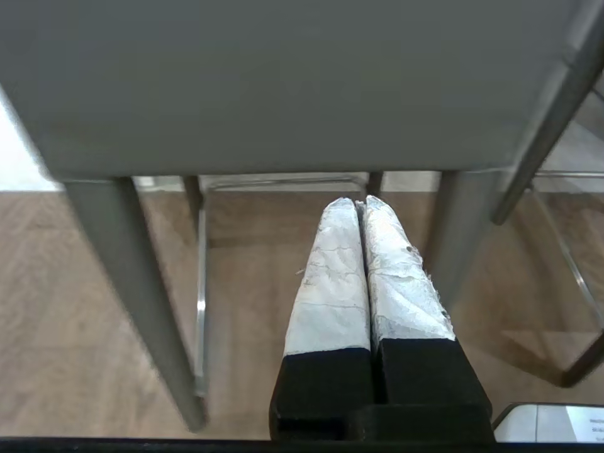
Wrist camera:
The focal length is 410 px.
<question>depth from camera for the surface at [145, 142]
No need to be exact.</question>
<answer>30 centimetres.</answer>
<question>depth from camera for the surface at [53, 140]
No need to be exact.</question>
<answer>30 centimetres.</answer>
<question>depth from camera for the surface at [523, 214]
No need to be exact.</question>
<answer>103 centimetres.</answer>
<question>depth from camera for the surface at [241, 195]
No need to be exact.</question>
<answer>106 centimetres.</answer>
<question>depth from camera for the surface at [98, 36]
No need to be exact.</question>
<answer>25 centimetres.</answer>
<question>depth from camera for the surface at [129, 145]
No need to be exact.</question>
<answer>30 centimetres.</answer>
